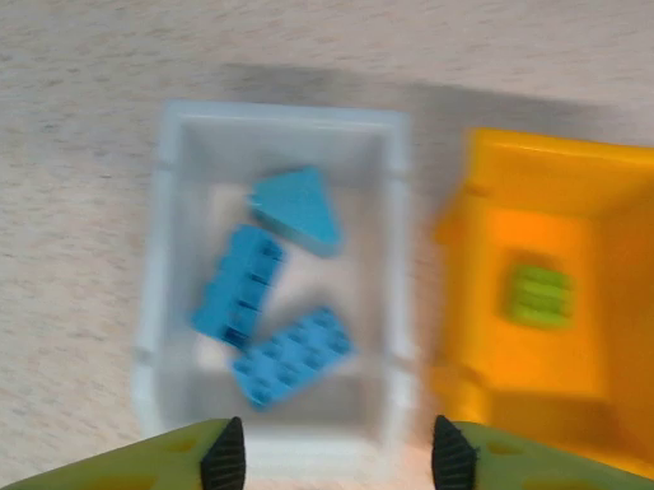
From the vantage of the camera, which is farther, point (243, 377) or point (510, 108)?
point (510, 108)

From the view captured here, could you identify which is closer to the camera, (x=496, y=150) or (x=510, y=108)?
(x=496, y=150)

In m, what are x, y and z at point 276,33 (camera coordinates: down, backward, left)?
(-0.148, -0.352, 0.035)

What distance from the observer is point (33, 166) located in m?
0.31

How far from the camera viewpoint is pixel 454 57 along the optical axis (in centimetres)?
35.5

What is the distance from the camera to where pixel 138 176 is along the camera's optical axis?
31.6cm

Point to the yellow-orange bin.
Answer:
(639, 290)

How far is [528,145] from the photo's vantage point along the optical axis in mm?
247

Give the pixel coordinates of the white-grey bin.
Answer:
[283,119]

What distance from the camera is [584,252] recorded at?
1.028ft

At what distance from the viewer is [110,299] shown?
0.959ft

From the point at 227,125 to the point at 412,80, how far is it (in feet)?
0.52

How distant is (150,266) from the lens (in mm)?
222

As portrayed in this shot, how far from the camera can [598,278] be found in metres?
0.31

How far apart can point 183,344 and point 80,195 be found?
0.413ft

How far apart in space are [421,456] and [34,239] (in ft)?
0.86

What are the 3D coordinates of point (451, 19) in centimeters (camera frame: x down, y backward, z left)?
(-16.4, -36.5, -9.1)

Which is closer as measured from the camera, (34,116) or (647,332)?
(647,332)

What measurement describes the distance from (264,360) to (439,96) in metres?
0.21
